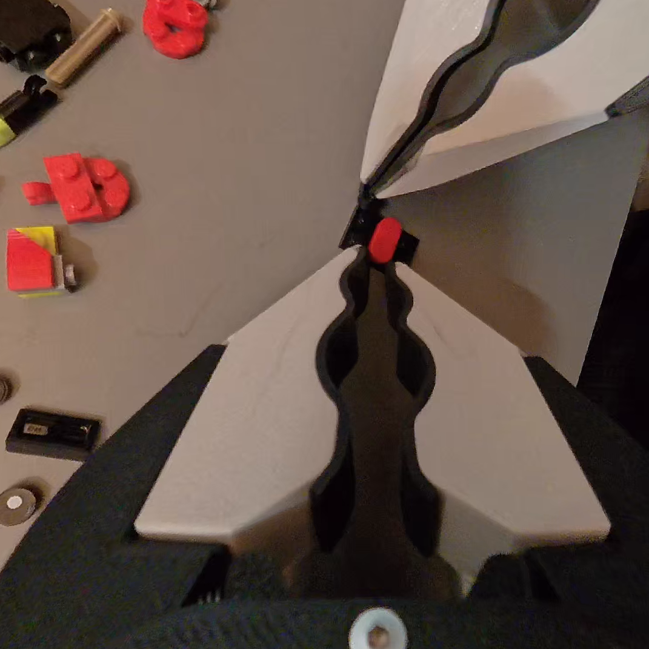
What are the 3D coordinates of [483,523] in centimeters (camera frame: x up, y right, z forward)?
(-2.7, 2.2, 6.5)

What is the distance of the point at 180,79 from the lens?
143 millimetres

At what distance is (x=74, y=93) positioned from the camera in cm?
13.4

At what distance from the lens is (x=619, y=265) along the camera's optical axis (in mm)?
217

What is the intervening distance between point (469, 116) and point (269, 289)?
72 millimetres

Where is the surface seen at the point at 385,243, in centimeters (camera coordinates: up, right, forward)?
(2.6, 2.1, 15.3)

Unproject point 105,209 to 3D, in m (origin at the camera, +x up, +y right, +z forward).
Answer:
(0.030, -0.053, 0.130)

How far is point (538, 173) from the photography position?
0.189 meters

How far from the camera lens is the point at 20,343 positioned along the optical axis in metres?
0.123

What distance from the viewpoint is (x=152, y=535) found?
0.226 ft

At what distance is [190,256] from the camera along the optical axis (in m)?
0.138

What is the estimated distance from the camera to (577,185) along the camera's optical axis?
0.196m

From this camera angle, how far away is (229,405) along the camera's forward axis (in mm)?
87
